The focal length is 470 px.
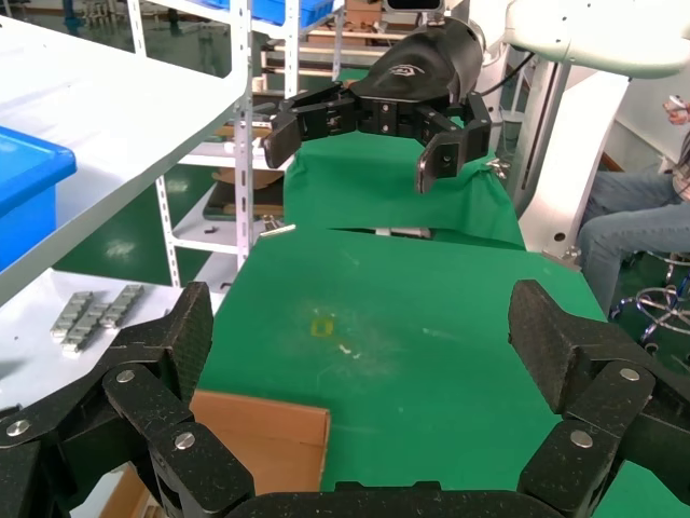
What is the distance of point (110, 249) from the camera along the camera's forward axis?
2237 millimetres

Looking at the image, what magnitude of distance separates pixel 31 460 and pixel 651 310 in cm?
251.0

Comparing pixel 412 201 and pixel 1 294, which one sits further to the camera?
pixel 412 201

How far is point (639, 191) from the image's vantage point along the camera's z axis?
194.1cm

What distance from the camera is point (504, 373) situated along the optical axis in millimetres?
641

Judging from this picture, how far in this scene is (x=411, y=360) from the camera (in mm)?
648

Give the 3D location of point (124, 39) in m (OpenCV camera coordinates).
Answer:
(-1.931, -1.919, 4.019)

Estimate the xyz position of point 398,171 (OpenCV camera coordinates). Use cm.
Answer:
(15.2, -25.5, 137.2)

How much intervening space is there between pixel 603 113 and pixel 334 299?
1.49m

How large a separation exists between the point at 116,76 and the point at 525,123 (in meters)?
1.70

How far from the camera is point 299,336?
673mm

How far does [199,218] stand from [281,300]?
126.5cm

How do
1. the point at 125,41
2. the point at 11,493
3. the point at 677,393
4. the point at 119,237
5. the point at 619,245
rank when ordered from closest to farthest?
the point at 11,493
the point at 677,393
the point at 619,245
the point at 119,237
the point at 125,41

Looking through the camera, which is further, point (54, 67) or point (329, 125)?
point (54, 67)

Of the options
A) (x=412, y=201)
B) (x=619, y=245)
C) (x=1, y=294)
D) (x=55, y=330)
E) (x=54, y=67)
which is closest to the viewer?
(x=1, y=294)

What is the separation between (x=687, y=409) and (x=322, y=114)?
293 millimetres

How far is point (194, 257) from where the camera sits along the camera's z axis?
2.23m

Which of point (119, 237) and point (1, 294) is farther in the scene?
point (119, 237)

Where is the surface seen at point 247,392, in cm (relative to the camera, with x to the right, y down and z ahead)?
(-12.3, 16.7, 58.1)

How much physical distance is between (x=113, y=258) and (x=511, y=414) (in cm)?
206.3

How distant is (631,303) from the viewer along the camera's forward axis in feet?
7.16

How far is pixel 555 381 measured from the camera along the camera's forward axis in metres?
0.13

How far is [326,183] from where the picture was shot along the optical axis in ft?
4.59
